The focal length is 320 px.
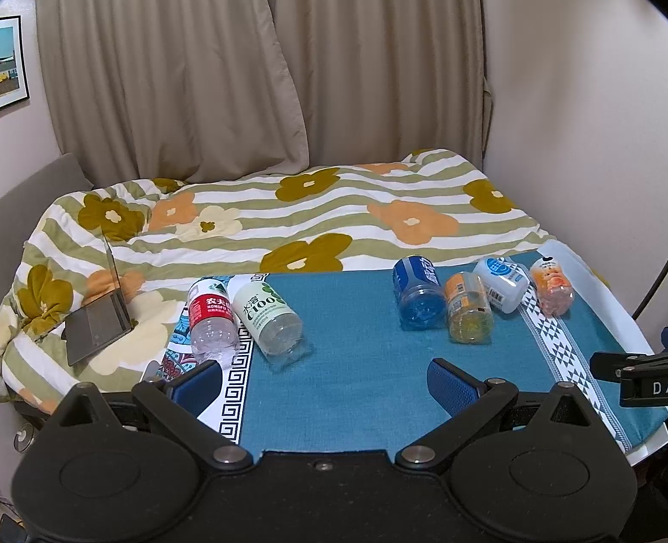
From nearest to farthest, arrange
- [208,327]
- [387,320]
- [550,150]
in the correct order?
[208,327] < [387,320] < [550,150]

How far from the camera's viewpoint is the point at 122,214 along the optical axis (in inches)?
44.11

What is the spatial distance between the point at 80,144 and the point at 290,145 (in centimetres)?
115.7

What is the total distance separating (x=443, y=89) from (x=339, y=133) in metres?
0.588

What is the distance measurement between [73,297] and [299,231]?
2.542ft

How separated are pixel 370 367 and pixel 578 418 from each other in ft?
1.021

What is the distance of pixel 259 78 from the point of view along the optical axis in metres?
1.188

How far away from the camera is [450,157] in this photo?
1.315 m

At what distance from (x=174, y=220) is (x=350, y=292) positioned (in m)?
0.968

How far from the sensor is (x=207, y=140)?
1.370m

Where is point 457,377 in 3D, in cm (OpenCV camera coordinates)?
(4.8, 4.0, 11.2)

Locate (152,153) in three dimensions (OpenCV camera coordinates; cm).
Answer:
(-92.3, -62.2, 136.5)

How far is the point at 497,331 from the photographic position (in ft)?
1.294

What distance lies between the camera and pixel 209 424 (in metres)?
0.311

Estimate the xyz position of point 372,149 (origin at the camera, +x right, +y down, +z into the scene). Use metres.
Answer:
(0.194, -0.617, 1.522)

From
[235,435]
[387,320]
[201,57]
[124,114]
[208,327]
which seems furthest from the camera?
[124,114]

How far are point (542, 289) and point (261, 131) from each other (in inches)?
52.51

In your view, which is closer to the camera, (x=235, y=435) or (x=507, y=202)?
(x=235, y=435)

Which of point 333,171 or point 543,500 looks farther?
point 333,171

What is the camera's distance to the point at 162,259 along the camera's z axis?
36.83 inches

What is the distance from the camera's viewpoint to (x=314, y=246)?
876 mm

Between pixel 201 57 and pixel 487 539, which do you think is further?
pixel 201 57

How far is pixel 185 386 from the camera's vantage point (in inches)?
4.03
